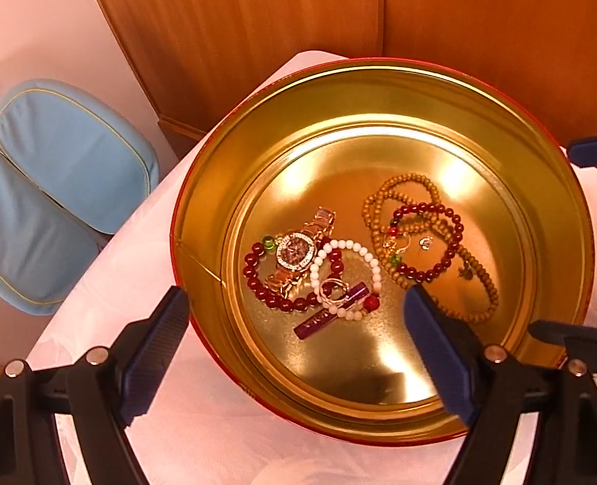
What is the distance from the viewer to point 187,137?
0.89 m

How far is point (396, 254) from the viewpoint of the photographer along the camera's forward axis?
23.1 cm

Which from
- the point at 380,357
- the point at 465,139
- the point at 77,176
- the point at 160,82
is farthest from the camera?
the point at 160,82

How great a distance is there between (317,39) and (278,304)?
370 mm

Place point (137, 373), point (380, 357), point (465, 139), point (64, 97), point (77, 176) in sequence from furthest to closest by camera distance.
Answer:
point (77, 176), point (64, 97), point (465, 139), point (380, 357), point (137, 373)

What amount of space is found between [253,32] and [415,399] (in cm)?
53.0

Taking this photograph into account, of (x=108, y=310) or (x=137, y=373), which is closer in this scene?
(x=137, y=373)

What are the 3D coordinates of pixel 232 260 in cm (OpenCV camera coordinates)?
(-5.0, 1.4, 24.3)

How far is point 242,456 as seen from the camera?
185mm

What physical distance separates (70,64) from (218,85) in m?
0.44

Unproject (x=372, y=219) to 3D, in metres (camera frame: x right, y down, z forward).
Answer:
(0.058, -0.017, 0.247)

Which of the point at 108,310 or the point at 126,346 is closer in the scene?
the point at 126,346

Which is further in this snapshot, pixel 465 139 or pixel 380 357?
pixel 465 139

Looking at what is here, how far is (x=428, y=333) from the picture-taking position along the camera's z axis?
9.0cm

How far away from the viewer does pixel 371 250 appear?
23.9cm

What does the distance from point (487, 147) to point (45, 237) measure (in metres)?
0.68

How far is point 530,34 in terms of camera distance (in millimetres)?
228

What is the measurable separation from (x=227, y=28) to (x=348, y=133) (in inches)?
14.03

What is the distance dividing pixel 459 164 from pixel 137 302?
0.31 m

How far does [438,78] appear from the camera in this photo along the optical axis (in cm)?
22.3

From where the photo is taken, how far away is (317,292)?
8.61 inches

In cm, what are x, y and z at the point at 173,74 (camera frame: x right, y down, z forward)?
(-31.3, -40.9, 66.7)

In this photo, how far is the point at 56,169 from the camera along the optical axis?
17.58 inches
